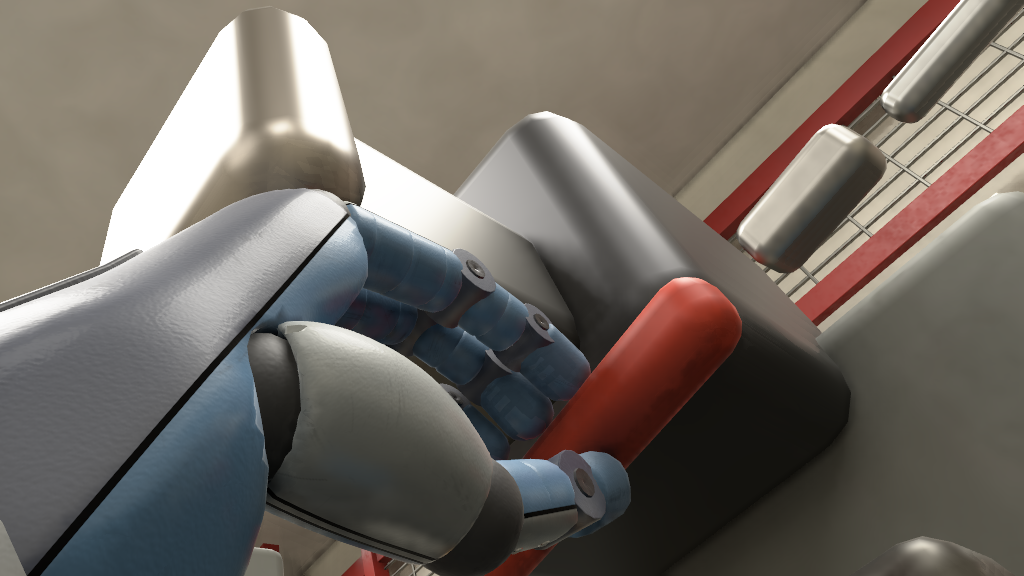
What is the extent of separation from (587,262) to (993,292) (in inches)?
10.56

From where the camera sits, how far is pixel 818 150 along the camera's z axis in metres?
0.126

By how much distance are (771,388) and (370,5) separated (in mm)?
2665

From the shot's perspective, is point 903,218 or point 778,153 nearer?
point 903,218

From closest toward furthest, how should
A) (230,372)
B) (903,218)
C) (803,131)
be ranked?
(230,372) < (903,218) < (803,131)

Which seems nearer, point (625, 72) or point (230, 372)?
point (230, 372)

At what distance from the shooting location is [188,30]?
250.9cm

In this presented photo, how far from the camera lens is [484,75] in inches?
117.92

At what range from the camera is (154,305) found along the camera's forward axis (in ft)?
0.231

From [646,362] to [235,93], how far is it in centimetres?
20.9

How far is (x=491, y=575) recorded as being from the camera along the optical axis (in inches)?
6.46

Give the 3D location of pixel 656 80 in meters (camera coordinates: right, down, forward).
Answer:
(0.725, -1.041, 3.294)

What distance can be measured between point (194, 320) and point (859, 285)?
2983mm

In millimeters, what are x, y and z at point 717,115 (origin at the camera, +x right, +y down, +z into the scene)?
(1112, -933, 3554)

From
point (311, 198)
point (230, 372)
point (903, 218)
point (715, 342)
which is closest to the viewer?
point (230, 372)

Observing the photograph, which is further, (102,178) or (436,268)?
(102,178)

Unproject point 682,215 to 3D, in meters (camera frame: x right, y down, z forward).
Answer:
(0.131, -0.056, 0.503)

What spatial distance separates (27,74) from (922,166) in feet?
11.896

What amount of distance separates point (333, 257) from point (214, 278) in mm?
24

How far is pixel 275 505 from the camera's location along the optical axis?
0.261ft

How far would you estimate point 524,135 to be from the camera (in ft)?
1.541

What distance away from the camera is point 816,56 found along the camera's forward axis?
3479 millimetres

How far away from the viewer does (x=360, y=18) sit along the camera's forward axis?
2673 millimetres
